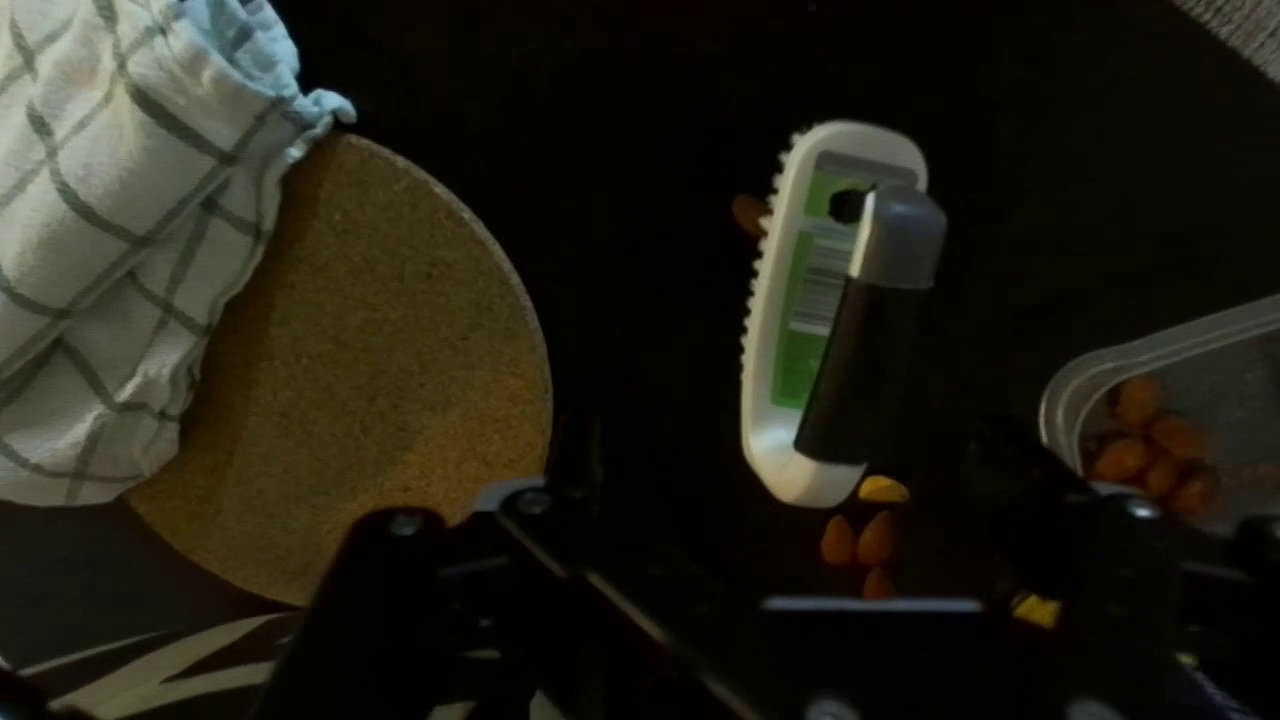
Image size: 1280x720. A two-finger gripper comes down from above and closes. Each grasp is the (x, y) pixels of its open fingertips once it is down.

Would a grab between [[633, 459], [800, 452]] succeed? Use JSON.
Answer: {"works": false, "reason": "finger_hits_object"}

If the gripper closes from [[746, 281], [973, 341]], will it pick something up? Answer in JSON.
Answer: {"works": true}

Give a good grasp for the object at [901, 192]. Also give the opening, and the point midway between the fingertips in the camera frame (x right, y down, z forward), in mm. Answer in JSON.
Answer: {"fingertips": [[727, 370], [979, 297]], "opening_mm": 68, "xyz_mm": [55, -8, 199]}

